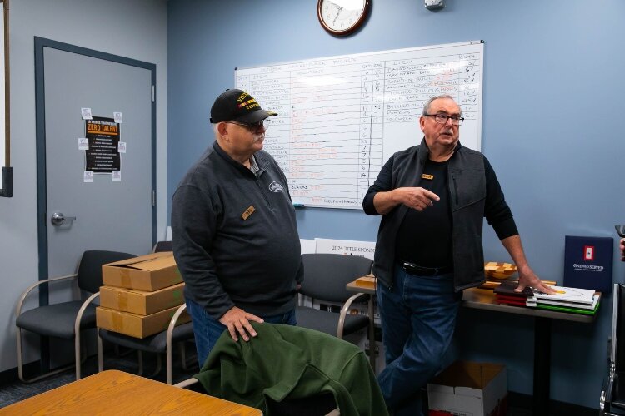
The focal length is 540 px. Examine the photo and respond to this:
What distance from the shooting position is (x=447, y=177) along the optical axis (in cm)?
238

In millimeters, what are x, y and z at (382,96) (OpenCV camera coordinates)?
(415, -668, 3234)

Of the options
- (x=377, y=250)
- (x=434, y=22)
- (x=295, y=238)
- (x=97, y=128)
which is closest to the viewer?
(x=295, y=238)

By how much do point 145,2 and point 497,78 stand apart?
263 cm

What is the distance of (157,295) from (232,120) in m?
1.41

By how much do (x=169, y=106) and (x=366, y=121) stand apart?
172 cm

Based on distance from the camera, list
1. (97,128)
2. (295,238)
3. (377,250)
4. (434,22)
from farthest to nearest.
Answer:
1. (97,128)
2. (434,22)
3. (377,250)
4. (295,238)

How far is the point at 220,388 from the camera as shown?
1619 millimetres

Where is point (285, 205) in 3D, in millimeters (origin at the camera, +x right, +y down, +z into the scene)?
(-104, -11, 2078)

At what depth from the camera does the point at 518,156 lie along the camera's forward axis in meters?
2.85

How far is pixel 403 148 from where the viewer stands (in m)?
3.17

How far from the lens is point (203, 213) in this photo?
184 centimetres

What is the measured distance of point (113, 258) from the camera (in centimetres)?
360

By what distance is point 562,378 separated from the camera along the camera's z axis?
9.18ft

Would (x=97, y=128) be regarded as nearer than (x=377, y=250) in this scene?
No

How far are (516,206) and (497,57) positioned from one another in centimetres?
80

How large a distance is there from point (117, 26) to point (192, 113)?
0.78m

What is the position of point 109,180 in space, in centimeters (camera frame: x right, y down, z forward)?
(-141, -19, 378)

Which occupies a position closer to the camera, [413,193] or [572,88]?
[413,193]

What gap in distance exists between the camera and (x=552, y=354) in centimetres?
282

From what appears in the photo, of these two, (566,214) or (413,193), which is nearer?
(413,193)

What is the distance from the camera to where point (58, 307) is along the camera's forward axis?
134 inches

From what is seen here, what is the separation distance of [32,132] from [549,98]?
9.79 feet
